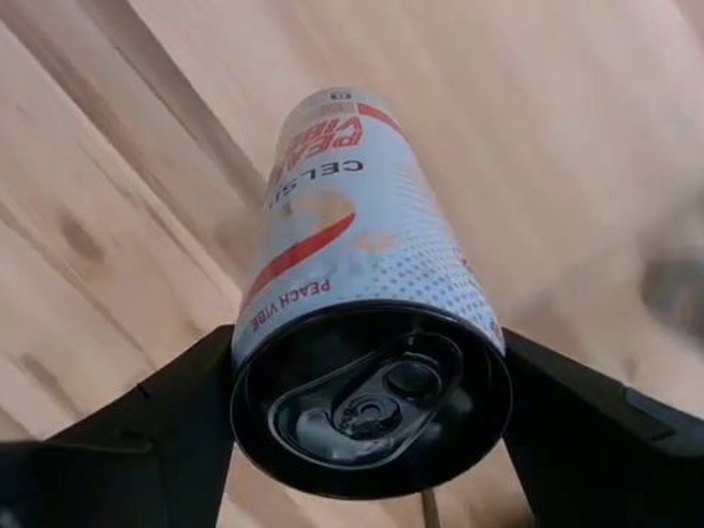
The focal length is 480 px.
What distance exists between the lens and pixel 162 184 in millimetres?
310

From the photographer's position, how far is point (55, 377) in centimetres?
35.7

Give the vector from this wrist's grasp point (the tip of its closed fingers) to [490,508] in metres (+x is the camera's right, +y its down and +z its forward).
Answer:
(0.104, 0.175, 0.271)

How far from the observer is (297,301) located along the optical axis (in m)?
0.082

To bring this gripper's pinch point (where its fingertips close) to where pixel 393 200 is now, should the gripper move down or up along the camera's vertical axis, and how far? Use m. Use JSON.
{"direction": "up", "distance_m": 0.033}

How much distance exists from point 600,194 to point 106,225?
12.16 inches

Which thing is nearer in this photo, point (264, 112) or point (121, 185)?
point (264, 112)

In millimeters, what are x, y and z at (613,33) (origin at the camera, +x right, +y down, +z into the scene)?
(128, -114, 238)

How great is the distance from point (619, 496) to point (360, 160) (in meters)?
0.091

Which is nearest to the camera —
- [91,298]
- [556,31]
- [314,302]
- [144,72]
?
[314,302]

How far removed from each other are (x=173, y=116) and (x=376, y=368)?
26.6 centimetres

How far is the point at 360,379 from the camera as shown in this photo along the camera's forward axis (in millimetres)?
87

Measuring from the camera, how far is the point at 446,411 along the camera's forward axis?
9.2cm

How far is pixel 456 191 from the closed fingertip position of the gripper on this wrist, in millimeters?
172

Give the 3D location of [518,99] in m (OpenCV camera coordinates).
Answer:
(0.085, -0.085, 0.248)

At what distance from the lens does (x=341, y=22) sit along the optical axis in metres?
0.238

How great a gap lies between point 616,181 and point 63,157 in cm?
33.7

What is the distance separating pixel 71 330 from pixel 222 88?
0.731ft

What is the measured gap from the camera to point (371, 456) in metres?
0.095

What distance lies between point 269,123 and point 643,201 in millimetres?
206

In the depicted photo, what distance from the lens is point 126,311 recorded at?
339 millimetres

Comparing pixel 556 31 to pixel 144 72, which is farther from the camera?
pixel 144 72

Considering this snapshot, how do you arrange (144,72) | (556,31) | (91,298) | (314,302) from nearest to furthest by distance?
(314,302) < (556,31) < (144,72) < (91,298)

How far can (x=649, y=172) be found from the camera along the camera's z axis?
25.7cm

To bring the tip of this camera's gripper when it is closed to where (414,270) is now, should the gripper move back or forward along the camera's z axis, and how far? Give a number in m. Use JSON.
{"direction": "back", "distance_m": 0.022}

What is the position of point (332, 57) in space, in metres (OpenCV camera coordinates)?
(-0.010, -0.106, 0.243)

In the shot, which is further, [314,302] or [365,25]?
[365,25]
